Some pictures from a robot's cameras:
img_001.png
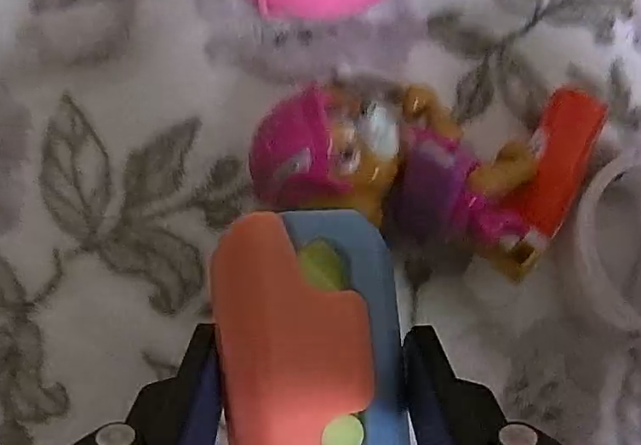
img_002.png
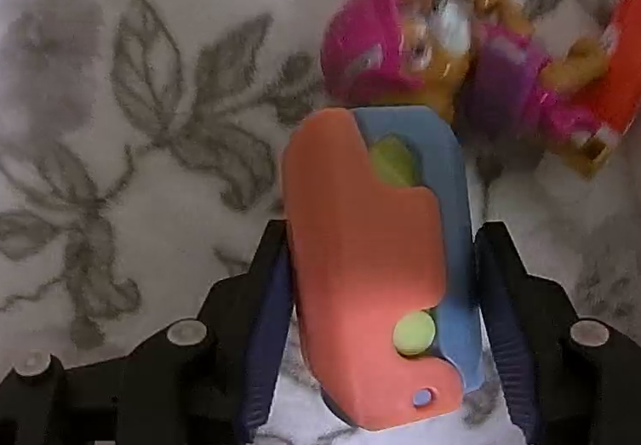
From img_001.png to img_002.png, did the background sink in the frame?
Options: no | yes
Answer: no
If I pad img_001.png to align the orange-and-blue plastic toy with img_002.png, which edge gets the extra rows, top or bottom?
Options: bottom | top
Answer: bottom
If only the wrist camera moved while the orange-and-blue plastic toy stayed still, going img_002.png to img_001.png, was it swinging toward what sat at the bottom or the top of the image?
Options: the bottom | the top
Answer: the top
